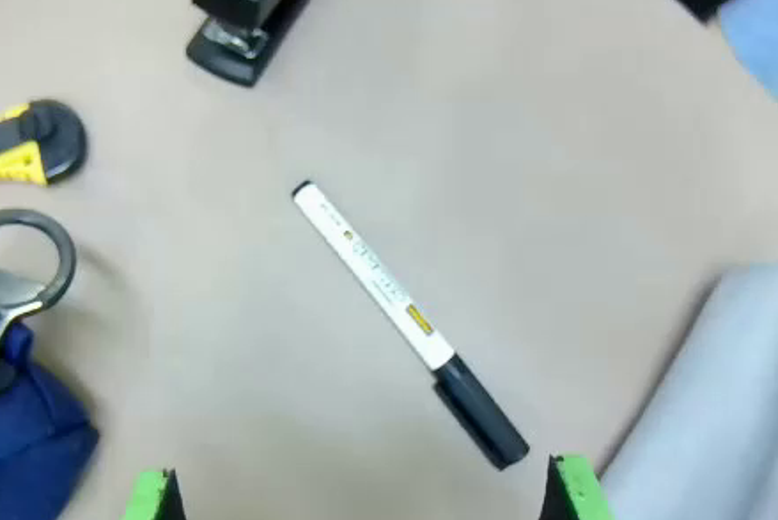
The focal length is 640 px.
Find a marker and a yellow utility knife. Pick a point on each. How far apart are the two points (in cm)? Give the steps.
Marker: pixel (463, 394), depth: about 24.6 cm
Yellow utility knife: pixel (34, 142), depth: about 23.1 cm
Gap in the image plane: about 19.5 cm
Depth gap = 24.6 - 23.1 = 1.5 cm
Total distance = sqrt(gap in the image plane^2 + depth gap^2) = sqrt(19.5^2 + 1.5^2) = 19.6 cm
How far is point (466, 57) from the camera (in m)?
0.267
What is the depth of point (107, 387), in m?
0.235
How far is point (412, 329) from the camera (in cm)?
25.0
